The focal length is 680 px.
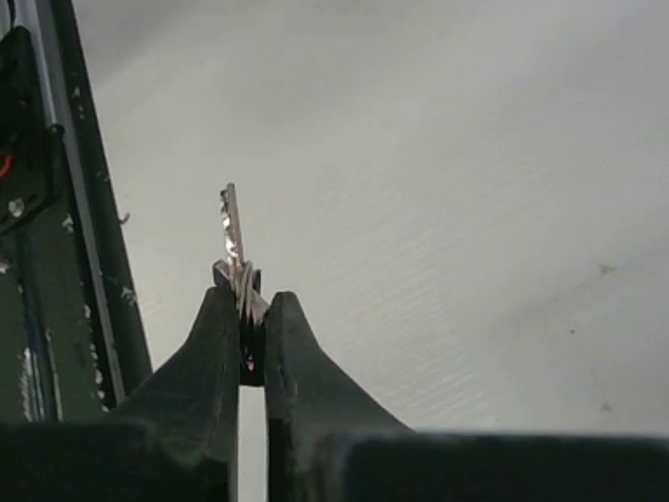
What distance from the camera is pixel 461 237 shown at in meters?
0.360

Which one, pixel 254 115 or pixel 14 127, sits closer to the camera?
pixel 254 115

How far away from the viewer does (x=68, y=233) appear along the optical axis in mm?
503

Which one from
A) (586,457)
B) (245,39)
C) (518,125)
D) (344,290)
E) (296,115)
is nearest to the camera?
(586,457)

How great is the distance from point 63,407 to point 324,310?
21.3 centimetres

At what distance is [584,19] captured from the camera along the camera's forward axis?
356mm

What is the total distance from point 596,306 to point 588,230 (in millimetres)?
36

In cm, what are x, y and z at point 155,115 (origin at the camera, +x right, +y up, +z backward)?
(-13.3, 10.1, -49.0)

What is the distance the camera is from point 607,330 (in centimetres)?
31.9

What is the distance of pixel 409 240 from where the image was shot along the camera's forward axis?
37.3 cm

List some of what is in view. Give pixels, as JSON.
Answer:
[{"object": "key", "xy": [238, 231]}]

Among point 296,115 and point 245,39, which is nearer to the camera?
point 296,115

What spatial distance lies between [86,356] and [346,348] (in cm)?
20.2

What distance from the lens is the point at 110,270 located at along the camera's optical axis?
1.583 feet

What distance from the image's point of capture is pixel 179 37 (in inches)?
19.57

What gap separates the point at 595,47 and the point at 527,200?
0.277 ft

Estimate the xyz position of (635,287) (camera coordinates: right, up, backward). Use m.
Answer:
(0.133, -0.016, -0.318)

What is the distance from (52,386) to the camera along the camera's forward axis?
18.65 inches
